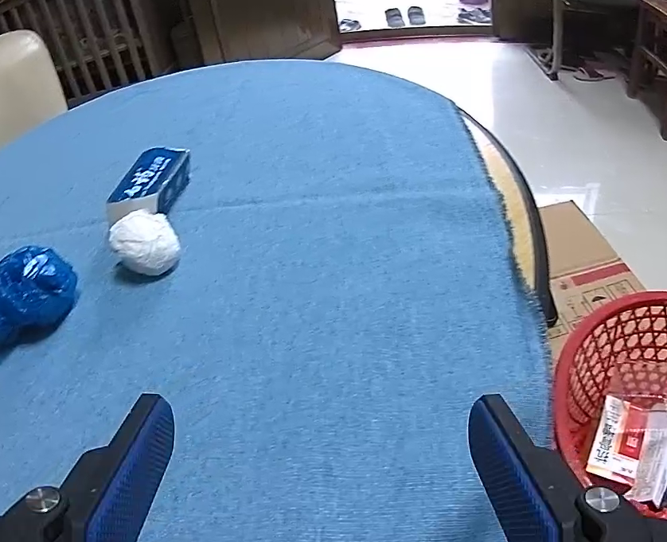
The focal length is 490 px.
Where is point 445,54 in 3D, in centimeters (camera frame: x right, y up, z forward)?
(59.7, 114.2, 236.3)

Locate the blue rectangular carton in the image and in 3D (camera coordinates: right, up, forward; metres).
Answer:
(150, 180), at (-0.167, 0.083, 0.420)

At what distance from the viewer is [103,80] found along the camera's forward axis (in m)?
2.02

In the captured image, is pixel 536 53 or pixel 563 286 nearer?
pixel 563 286

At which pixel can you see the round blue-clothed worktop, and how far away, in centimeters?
(319,302), 33.2 centimeters

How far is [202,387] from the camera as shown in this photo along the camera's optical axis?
11.48 inches

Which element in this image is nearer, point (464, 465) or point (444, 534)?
point (444, 534)

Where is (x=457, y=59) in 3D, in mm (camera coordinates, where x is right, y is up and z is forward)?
(641, 1085, 2293)

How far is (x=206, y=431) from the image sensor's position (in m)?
0.27

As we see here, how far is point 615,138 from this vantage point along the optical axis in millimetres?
1563

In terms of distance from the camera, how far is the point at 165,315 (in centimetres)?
34.2

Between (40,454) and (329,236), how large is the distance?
0.27m

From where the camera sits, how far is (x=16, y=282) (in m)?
0.31

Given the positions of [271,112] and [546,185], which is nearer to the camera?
[271,112]

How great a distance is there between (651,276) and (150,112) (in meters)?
1.19

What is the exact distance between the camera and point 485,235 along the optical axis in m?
0.36

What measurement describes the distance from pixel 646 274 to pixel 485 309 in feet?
3.46

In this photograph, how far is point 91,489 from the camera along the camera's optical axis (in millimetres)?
72

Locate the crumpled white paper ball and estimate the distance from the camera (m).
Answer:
(144, 243), 0.356 m

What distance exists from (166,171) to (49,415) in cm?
24.3
